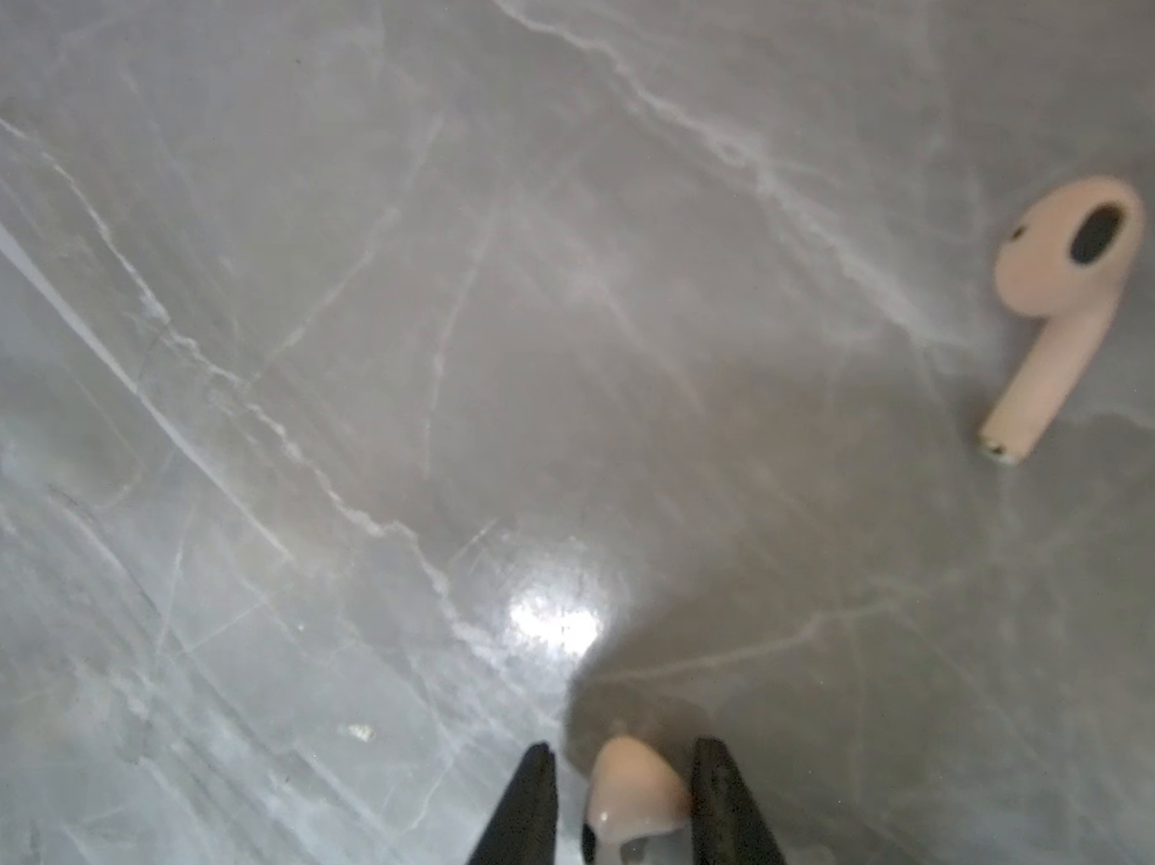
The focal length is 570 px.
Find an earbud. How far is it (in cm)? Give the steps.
Position in the image: (1066, 254)
Edges: (1001, 300), (1103, 336)
Apparent size = √((1103 - 1001)² + (336 - 300)²) = 108 px
True size ≈ 1.3 cm
Distance = focal length · true size / apparent size = 570 · 1.3 / 108 = 6.9 cm
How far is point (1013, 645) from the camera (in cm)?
8.4
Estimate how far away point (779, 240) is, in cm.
8.4
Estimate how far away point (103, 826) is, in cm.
13.6
